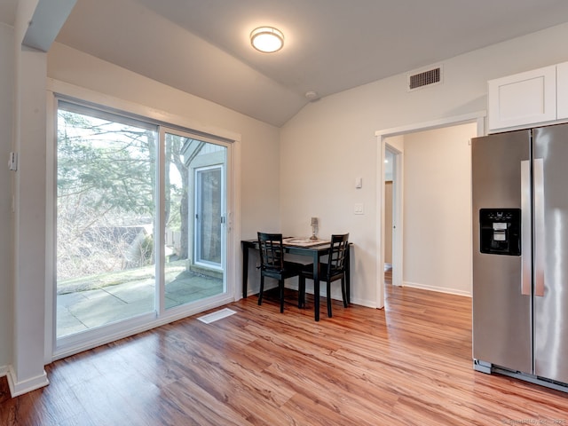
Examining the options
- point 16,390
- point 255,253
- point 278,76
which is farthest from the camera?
point 255,253

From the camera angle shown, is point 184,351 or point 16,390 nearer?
point 16,390

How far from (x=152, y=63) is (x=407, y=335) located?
3.56 metres

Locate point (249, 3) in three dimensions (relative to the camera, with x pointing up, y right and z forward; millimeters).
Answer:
(1620, -265, 2154)

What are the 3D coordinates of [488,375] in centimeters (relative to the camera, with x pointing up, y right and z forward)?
(-118, 148, 202)

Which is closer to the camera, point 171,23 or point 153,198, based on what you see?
point 171,23

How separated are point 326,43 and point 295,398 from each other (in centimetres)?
294

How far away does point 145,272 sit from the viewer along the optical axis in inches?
113

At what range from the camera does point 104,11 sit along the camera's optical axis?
2119 millimetres

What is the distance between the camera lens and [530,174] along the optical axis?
1.84 m

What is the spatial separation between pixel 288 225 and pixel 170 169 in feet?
6.27

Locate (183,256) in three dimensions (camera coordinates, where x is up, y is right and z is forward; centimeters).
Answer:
(-49, -116, 319)

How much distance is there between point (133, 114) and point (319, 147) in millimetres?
2303

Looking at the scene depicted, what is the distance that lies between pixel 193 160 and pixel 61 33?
1517mm

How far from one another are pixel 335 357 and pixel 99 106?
293cm

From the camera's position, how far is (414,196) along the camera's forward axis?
14.5ft

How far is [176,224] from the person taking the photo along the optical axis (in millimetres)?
3096

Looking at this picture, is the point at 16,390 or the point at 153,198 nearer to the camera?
the point at 16,390

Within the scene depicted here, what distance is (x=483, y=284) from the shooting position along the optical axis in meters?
2.04

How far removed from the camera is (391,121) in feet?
10.8

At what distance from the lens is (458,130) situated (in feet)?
13.1

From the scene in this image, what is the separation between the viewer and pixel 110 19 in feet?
7.16

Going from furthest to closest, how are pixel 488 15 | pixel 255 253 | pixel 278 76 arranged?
1. pixel 255 253
2. pixel 278 76
3. pixel 488 15
